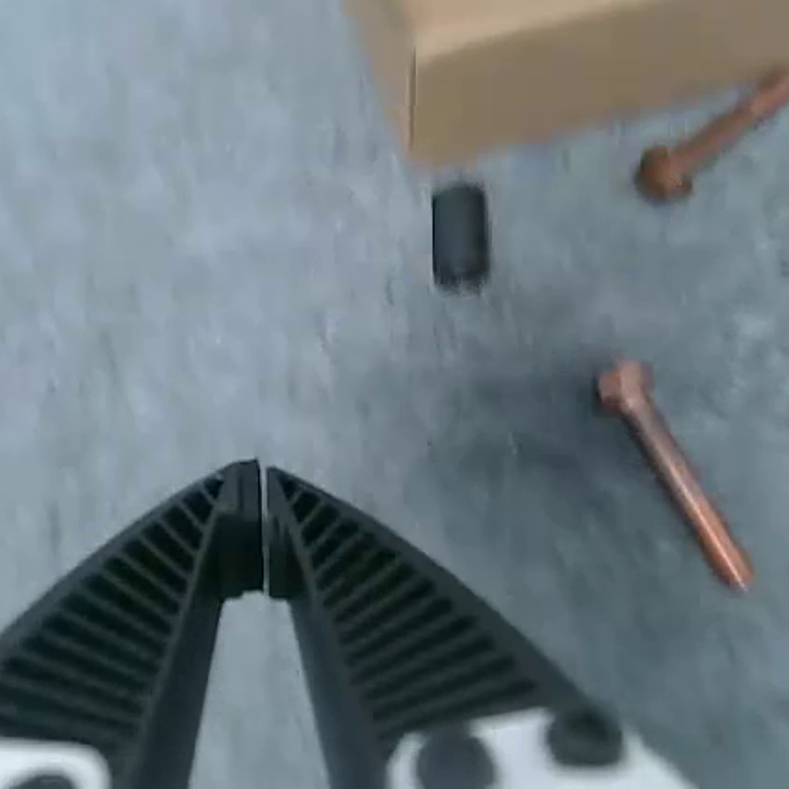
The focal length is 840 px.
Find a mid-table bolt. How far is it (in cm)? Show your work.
Location: (678, 481)
Edge pixels: (612, 364), (730, 585)
Size in pixels = √((730 − 612)² + (585 − 364)²) = 251 px
Physical size ≈ 7.2 cm
Distance from the camera = focal length × physical size / size in pixels = 840 × 7.2 / 251 = 24.1 cm
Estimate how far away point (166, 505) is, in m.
0.120
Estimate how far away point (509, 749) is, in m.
0.074
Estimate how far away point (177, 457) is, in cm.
27.7
